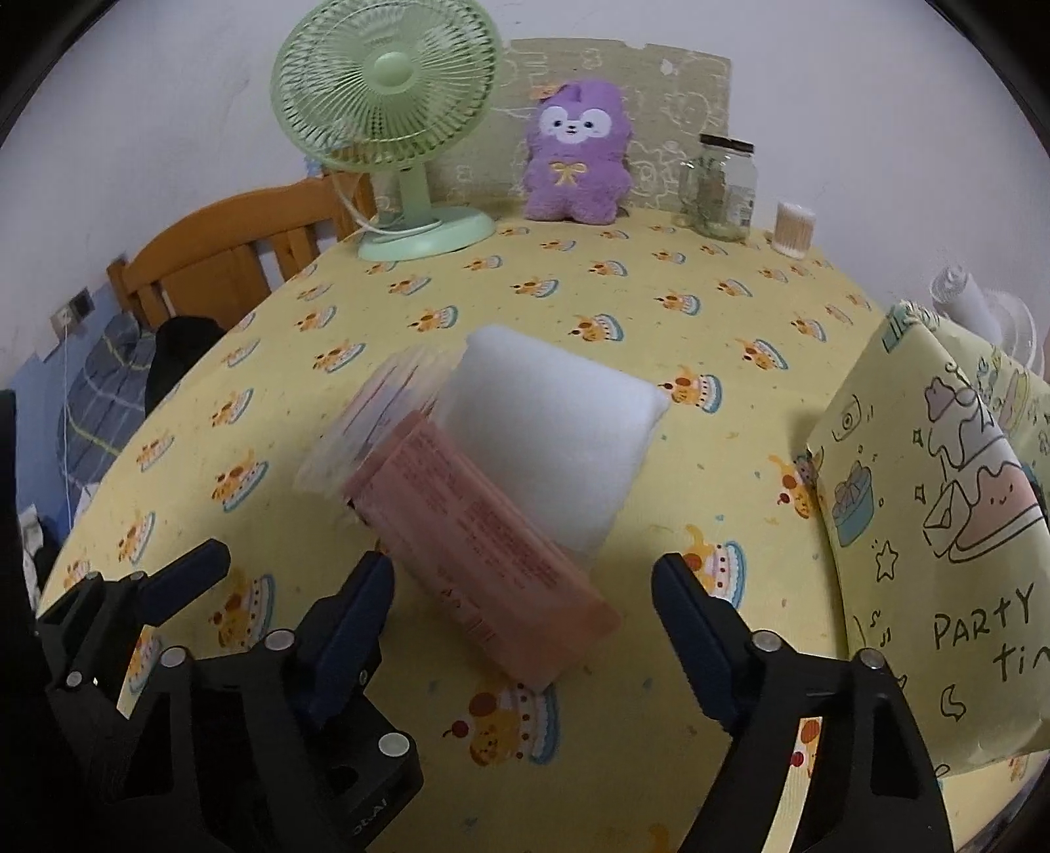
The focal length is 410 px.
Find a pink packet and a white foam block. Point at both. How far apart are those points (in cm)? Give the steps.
Pink packet: at (516, 594), depth ≈ 11.2 cm
White foam block: at (559, 428), depth ≈ 12.2 cm
Difference in the image plane ≈ 5.0 cm
Depth difference = 12.2 - 11.2 = 1.0 cm
Total distance = sqrt(difference in the image plane^2 + depth difference^2) = sqrt(5.0^2 + 1.0^2) = 5.1 cm
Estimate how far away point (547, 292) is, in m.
0.304
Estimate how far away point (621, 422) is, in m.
0.118
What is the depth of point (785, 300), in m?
0.299
